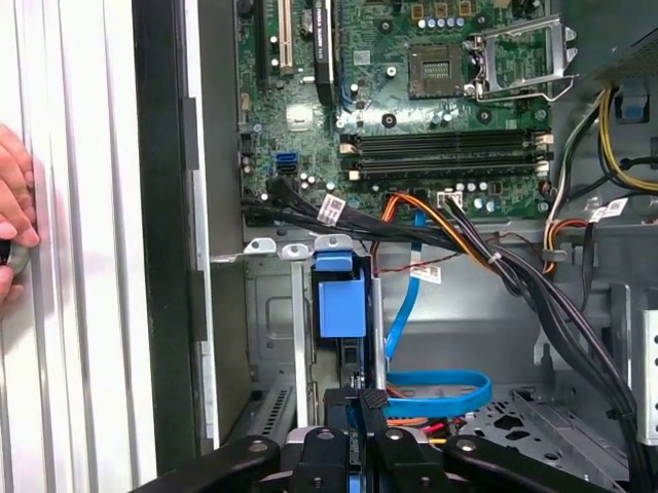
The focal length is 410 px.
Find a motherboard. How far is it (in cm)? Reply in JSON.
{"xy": [360, 108], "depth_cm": 32.4}
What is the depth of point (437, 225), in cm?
28.0
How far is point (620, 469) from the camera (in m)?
0.221
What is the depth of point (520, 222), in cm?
33.0
